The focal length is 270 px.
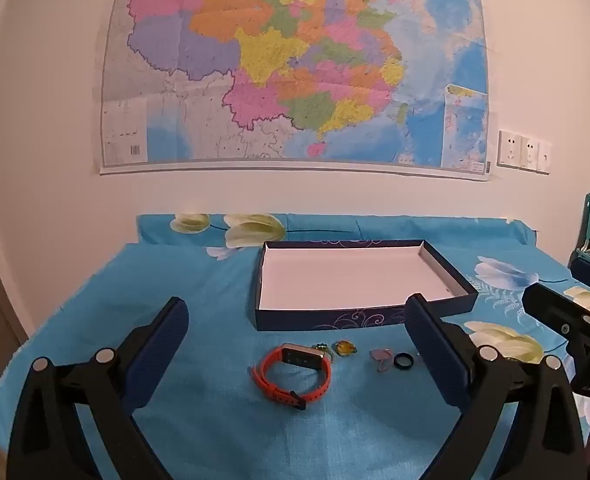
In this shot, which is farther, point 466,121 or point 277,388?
point 466,121

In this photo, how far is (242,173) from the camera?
1.681ft

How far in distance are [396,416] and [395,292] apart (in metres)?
0.203

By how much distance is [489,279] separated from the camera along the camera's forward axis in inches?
14.92

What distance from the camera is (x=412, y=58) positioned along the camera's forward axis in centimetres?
41.5

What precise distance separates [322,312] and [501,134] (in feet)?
1.978

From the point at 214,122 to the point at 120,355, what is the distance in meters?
0.495

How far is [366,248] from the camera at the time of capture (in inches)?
18.25

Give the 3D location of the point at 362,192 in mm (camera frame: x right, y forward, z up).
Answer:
(137, 531, 95)

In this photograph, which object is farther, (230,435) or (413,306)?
(230,435)

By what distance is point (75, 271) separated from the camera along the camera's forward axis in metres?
0.602

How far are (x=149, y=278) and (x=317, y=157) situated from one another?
373 mm

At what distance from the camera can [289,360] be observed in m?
0.250

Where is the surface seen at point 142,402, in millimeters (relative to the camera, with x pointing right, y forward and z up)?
(-48, 64, -53)

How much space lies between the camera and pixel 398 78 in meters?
0.435

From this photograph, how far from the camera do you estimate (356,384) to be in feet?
0.750

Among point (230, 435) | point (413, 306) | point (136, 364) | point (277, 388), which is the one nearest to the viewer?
point (136, 364)

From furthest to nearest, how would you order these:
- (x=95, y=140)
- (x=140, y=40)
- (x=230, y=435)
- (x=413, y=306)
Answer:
(x=95, y=140) → (x=140, y=40) → (x=230, y=435) → (x=413, y=306)

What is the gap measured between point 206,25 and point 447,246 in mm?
698

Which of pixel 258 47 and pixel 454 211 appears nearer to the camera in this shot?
pixel 258 47

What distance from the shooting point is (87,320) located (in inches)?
10.29

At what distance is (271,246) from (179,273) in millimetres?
160

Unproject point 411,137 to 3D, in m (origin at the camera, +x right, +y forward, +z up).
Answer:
(0.240, 0.484, 0.207)
